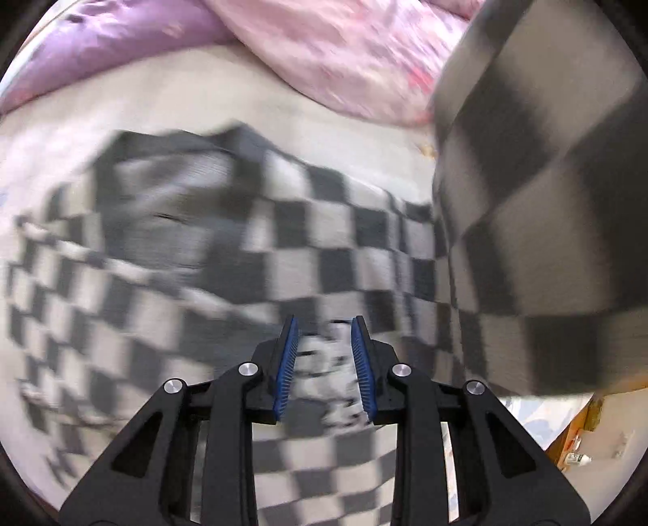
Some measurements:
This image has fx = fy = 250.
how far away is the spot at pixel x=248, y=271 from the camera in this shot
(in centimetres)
26
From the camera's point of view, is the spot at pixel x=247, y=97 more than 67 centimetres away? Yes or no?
no
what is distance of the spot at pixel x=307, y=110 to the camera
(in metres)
0.33
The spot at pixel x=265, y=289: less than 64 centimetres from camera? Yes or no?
yes
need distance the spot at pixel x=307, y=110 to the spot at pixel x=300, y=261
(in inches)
9
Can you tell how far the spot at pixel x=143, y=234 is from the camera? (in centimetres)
23
